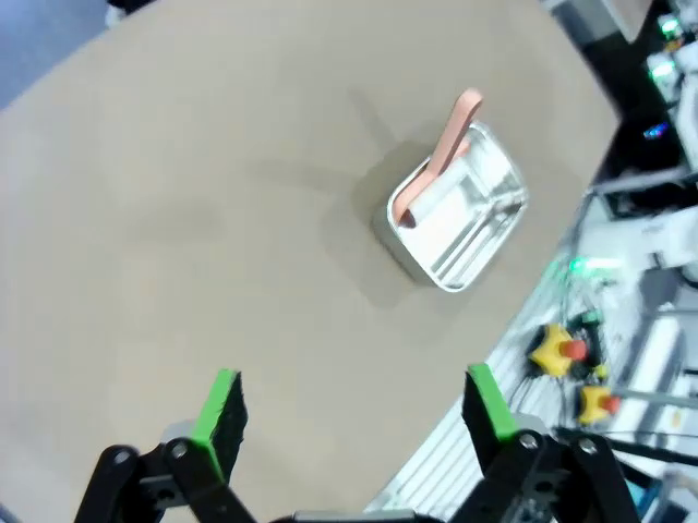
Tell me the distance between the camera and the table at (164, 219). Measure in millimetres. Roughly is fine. Estimated at 345 millimeters.
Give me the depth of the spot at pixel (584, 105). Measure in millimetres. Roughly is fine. Roughly 629 millimeters from the viewpoint.
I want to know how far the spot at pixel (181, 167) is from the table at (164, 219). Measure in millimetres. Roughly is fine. My estimate is 54 millimeters.
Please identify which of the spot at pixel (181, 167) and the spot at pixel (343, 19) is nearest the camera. Pretty sure it's the spot at pixel (181, 167).
